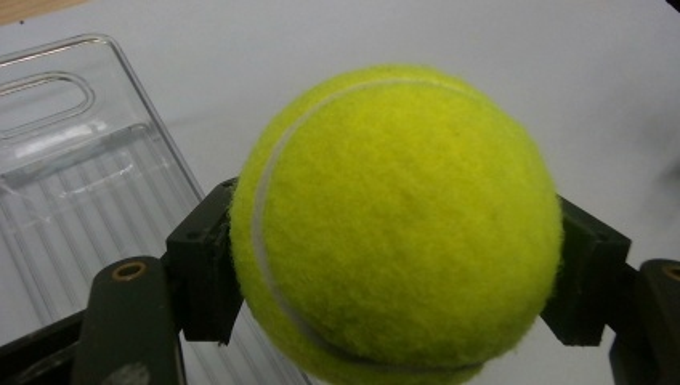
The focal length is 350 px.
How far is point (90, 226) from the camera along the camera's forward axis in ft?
0.663

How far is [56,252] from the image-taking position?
19.4 cm

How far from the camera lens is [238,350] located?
0.649 feet

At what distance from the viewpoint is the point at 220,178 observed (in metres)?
0.231

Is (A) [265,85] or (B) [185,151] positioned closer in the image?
(B) [185,151]

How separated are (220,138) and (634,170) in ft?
1.155

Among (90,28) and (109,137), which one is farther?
(90,28)

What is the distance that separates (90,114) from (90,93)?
1.5 cm

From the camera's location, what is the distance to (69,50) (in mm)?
235

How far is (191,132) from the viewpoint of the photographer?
0.238 metres

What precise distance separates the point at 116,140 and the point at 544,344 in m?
0.314

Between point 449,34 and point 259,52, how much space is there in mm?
175

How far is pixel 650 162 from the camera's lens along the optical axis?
12.40 inches

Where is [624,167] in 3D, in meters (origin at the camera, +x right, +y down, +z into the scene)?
(0.253, -0.022, 0.307)

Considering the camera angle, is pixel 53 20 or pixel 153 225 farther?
pixel 53 20

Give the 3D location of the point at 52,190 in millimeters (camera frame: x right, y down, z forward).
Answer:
(-170, -2, 204)

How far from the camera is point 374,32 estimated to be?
0.301 metres
